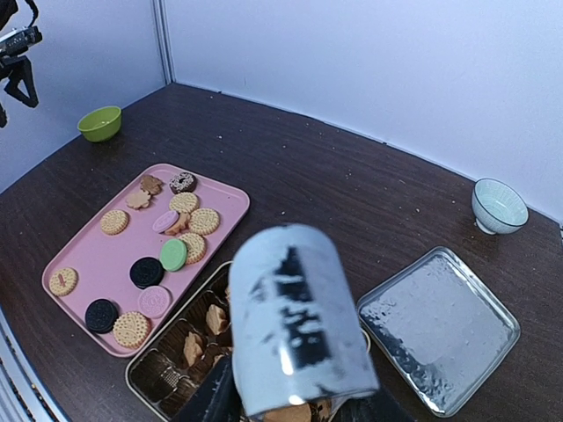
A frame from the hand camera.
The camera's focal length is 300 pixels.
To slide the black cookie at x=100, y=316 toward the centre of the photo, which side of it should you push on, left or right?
left
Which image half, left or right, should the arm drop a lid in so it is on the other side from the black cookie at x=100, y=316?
right
